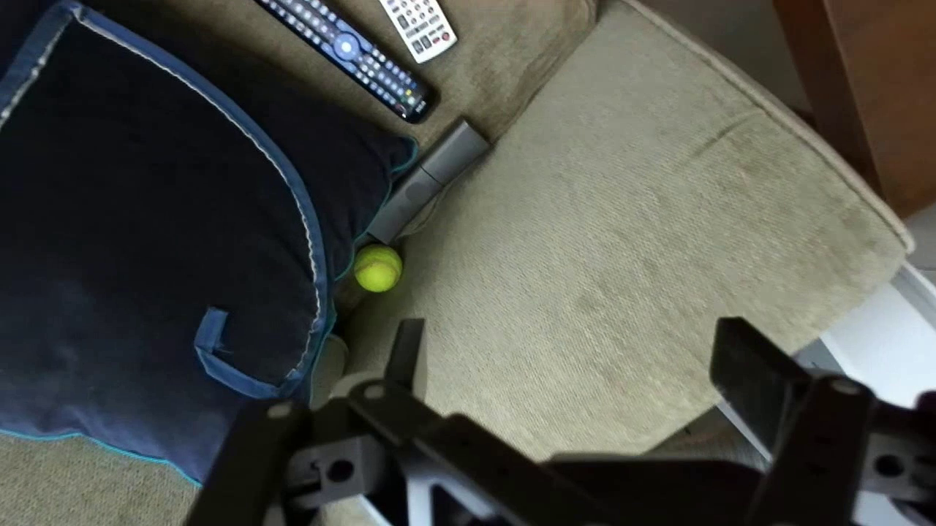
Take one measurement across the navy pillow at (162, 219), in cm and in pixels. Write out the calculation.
Actual size ≈ 30.7 cm
Opposite edges: (77, 433), (216, 87)
Size in the image = √((216 − 77)² + (433 − 87)²) = 373 px
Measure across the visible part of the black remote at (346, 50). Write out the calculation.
Actual size ≈ 4.1 cm
Opposite edges: (335, 65), (360, 34)
Size in the image = √((360 − 335)² + (65 − 34)²) = 40 px
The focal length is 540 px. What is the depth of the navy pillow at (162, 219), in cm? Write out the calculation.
Distance from the camera = focal length × actual size / size in the image = 540 × 30.7 / 373 = 44.4 cm
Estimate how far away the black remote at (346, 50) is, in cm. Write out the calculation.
Distance from the camera = focal length × actual size / size in the image = 540 × 4.1 / 40 = 55.4 cm
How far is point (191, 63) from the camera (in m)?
0.481
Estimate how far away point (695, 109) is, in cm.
45.9
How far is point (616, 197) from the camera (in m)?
0.472
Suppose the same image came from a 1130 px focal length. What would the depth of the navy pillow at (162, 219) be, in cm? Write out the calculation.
Distance from the camera = focal length × actual size / size in the image = 1130 × 30.7 / 373 = 93.0 cm
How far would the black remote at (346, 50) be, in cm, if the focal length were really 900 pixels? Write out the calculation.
Distance from the camera = focal length × actual size / size in the image = 900 × 4.1 / 40 = 92.2 cm
